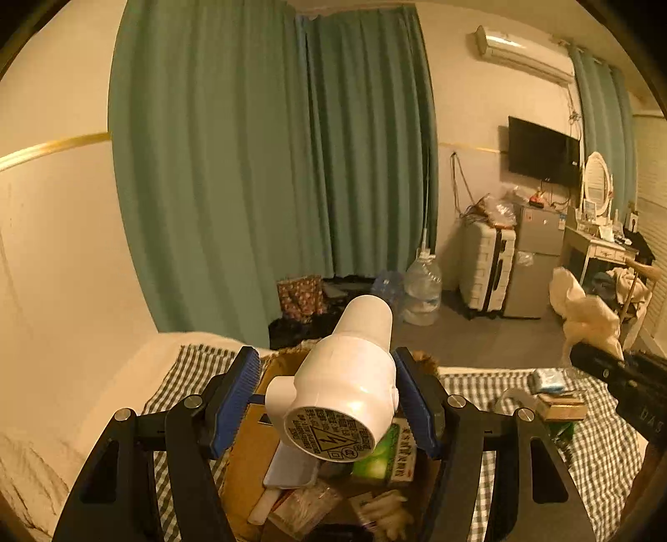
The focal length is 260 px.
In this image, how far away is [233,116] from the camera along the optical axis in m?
0.831

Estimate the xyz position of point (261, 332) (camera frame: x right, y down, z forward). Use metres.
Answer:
(-0.293, 0.223, 1.192)

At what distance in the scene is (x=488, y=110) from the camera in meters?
1.171

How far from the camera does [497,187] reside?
1.390 m

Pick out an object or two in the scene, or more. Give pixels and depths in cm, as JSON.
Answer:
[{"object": "white hair dryer", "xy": [346, 375], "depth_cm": 7.6}]

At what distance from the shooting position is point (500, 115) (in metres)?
1.149

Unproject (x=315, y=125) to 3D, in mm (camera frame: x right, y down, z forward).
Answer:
(-54, -1144, 1576)

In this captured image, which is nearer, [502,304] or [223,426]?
[223,426]

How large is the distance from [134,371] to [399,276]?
1.524m

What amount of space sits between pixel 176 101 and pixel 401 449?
0.985m

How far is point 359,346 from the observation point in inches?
3.54

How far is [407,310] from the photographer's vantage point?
4.835ft

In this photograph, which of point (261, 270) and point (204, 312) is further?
point (261, 270)

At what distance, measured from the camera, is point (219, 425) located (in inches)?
2.50

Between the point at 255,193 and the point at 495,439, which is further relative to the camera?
the point at 255,193

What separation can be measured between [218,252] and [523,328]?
5.914 ft

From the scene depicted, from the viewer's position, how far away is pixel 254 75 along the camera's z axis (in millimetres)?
894

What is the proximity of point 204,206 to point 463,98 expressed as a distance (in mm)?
1751
